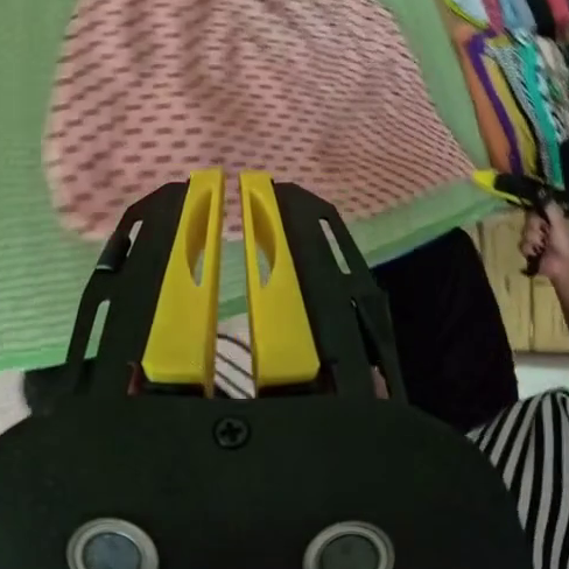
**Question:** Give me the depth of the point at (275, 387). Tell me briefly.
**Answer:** 7.2 cm or so.

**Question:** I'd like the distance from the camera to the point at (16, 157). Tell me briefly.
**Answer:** That's 17.0 cm.

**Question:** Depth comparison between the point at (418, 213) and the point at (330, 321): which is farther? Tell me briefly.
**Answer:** The point at (418, 213) is the farther one.

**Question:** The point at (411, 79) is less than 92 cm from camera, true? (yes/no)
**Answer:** Yes

